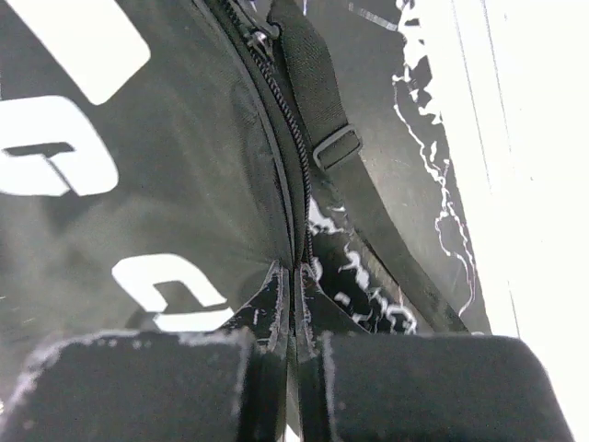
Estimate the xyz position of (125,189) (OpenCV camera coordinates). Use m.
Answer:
(-0.101, -0.021, 0.210)

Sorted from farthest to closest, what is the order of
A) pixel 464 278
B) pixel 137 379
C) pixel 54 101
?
pixel 464 278 > pixel 54 101 > pixel 137 379

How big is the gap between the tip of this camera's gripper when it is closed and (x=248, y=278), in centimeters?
8.9

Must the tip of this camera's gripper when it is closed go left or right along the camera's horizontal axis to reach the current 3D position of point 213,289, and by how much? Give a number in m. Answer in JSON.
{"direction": "left", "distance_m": 0.053}

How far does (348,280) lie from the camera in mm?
245

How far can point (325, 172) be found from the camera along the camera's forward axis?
8.59 inches

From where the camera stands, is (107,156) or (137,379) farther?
(107,156)

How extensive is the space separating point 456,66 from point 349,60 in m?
0.066

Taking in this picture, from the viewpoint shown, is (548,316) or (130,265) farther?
(548,316)

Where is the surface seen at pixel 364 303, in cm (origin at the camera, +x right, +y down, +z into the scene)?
(4.6, 5.5, 25.1)

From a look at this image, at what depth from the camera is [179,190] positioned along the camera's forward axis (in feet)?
0.698

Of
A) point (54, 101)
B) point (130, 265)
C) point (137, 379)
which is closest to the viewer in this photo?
point (137, 379)

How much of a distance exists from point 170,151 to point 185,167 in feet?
0.039

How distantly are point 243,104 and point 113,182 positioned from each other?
89 mm

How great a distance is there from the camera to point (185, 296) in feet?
0.766

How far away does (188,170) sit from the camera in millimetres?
210

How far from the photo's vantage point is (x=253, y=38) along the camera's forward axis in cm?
16.2

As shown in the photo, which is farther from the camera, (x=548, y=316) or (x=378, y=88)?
(x=548, y=316)

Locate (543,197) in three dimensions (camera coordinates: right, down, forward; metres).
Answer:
(0.167, -0.019, 0.243)

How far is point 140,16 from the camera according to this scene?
0.601 feet

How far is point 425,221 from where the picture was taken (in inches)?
9.48

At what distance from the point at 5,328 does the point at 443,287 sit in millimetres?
293

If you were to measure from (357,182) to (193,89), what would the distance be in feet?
0.362

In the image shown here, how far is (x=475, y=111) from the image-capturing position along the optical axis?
225mm

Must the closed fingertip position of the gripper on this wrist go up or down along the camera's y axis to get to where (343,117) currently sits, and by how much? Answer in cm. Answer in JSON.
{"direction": "up", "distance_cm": 8.1}

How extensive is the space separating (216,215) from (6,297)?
0.142 m

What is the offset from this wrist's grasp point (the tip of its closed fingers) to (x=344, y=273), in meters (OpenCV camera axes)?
(0.033, 0.014, 0.095)
